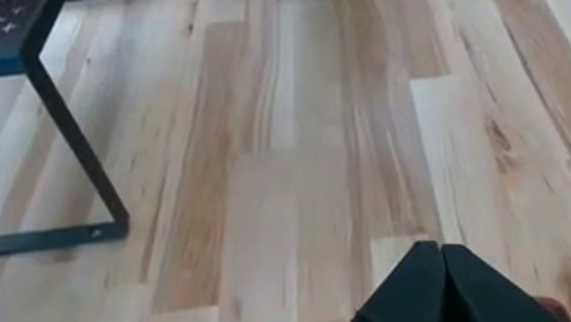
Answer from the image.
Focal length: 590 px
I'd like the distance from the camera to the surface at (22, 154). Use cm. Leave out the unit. 46.4
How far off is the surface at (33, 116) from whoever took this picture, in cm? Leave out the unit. 49.5
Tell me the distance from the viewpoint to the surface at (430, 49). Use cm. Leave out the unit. 46.7
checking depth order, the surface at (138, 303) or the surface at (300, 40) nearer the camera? surface at (138, 303)
